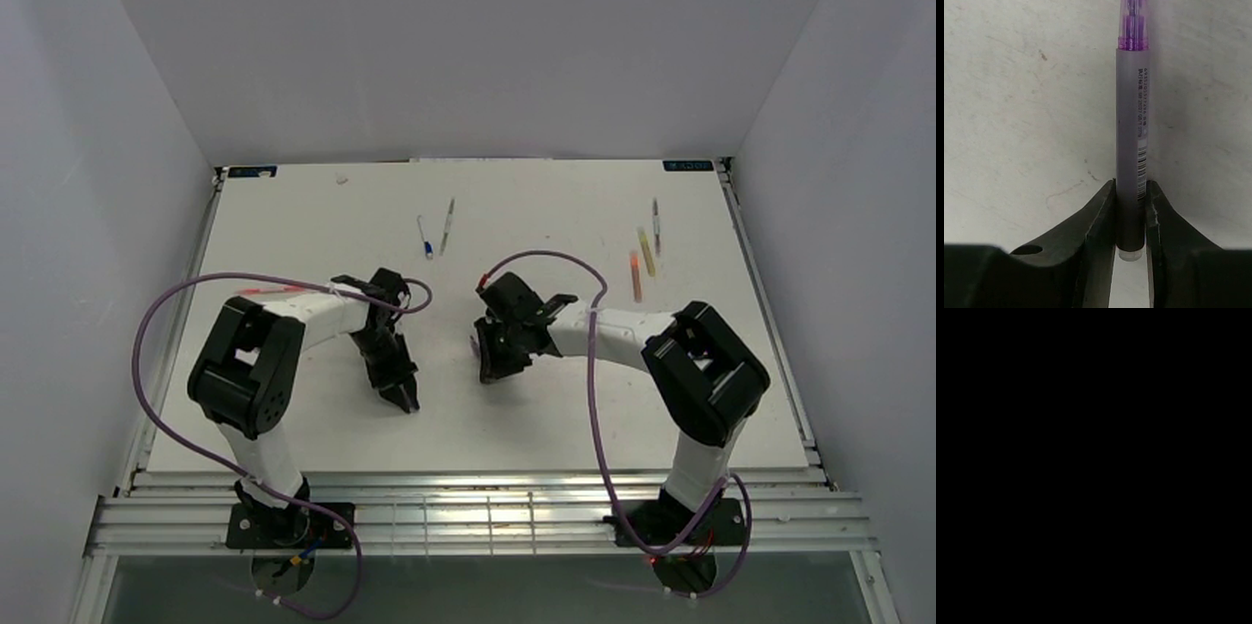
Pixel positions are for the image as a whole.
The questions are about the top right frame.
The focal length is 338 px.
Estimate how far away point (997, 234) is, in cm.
20.7
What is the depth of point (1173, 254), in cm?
7.4
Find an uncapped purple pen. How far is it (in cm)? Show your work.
Position in the image: (1131, 105)
Edge pixels: (1116, 109), (1148, 109)
Size in pixels = 1148 - 1116 = 32 px
Real size ≈ 1.1 cm
Depth = focal length * real size / size in pixels = 338 * 1.1 / 32 = 11.6 cm
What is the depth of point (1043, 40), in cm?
13.1
